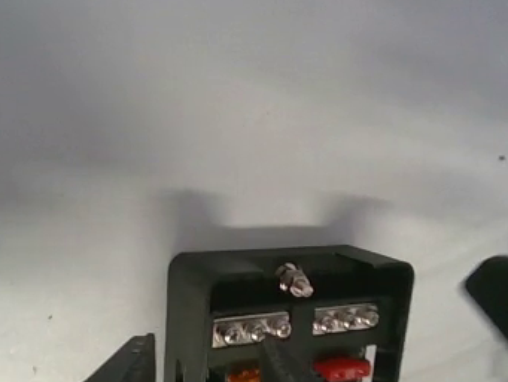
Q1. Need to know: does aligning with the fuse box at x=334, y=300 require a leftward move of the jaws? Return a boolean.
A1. false

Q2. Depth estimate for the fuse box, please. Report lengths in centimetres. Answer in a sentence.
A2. The fuse box has a depth from the camera of 19.7 cm.

